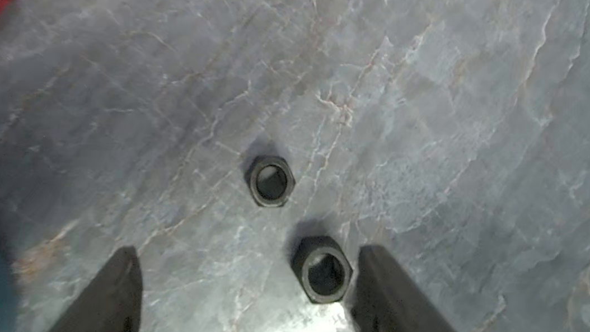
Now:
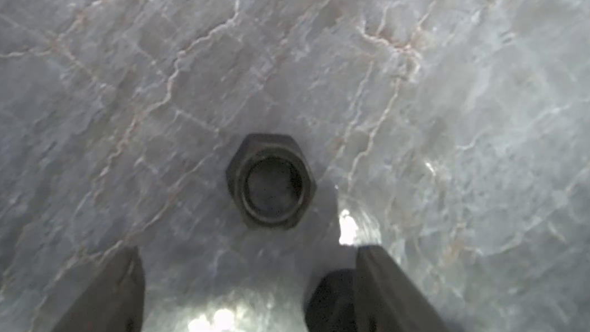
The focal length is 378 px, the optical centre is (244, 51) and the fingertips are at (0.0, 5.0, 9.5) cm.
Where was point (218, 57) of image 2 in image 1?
[239, 112]
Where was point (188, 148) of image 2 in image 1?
[222, 164]
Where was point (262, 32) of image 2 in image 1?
[263, 98]
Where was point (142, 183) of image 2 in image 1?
[196, 185]
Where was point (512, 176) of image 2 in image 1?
[411, 183]
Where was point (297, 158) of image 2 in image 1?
[286, 170]
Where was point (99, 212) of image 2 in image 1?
[171, 202]
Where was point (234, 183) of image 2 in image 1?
[250, 185]
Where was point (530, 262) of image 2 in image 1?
[427, 237]
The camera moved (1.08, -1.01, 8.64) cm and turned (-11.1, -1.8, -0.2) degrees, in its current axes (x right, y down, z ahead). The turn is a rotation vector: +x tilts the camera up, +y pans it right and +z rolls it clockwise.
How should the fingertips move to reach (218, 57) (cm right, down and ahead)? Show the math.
In image 1: (239, 112)
Lens distortion: small
Corrected for the turn = (239, 112) rotated by (11.1, 1.8, 0.2) degrees = (251, 38)
Disparity in x = 251 - 218 = 33 px
Pixels from centre = 251 - 244 = 7 px
Depth = (focal length * move right - pixels from centre * move ahead) / disparity = (378 * 1.08 - 7 * 8.64) / 33 = (408.24 - 60.48) / 33 = 347.76 / 33 = 10.5 cm
Right of the camera = (x - centre x) * depth / focal length = (218 - 244) * 10.5 / 378 = -0.7 cm
Down from the camera = (y - centre y) * depth / focal length = (57 - 51) * 10.5 / 378 = 0.2 cm
Offset = (right, down, depth) - fingertips = (-0.7, 0.2, 10.5) - (0.0, 5.0, 9.5) = (-0.7, -4.8, 1.0) cm
Between the fingers? no
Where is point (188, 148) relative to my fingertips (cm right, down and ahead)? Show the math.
In image 1: (222, 164)
Lens distortion: small, but non-square pixels can throw off triangulation
Depth by eye: about 10.5 cm
Right of the camera: about -1.6 cm
Down from the camera: about 2.5 cm
Offset = (right, down, depth) - fingertips = (-1.6, 2.5, 10.5) - (0.0, 5.0, 9.5) = (-1.6, -2.5, 1.0) cm
Between the fingers? no
